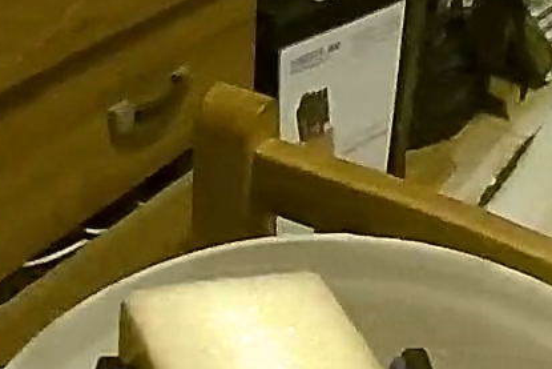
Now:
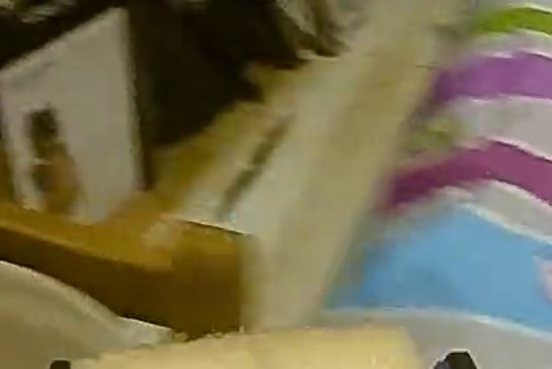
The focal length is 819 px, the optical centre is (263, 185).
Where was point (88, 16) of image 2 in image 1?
[375, 5]
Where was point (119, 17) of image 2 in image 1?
[401, 11]
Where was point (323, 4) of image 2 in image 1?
out of view
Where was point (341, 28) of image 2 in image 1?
out of view
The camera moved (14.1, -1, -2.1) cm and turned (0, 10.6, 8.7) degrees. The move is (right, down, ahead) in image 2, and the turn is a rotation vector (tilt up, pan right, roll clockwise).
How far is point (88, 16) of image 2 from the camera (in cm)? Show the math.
In image 1: (375, 5)
Lens distortion: too large to triangulate
Estimated depth ≈ 101.8 cm
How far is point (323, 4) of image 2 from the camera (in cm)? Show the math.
In image 1: out of view, so can't triangulate
Estimated depth ≈ 150.0 cm
